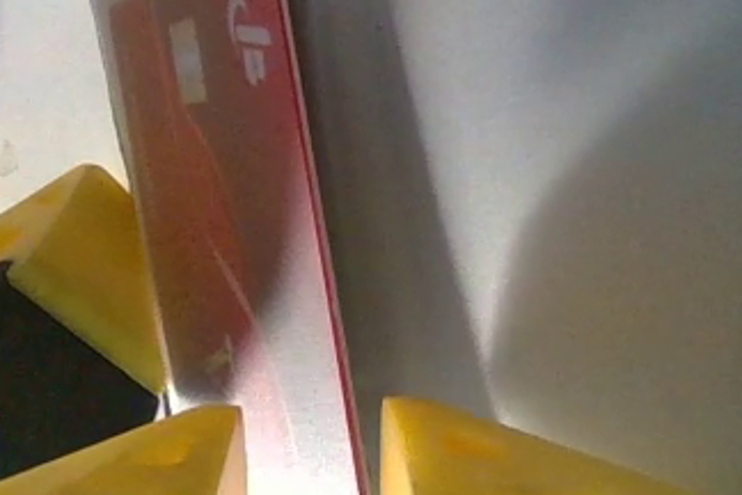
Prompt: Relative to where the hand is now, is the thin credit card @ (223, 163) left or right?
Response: left

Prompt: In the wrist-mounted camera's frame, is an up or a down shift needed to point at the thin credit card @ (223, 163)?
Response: up

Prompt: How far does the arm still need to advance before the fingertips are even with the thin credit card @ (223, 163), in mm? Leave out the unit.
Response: 35

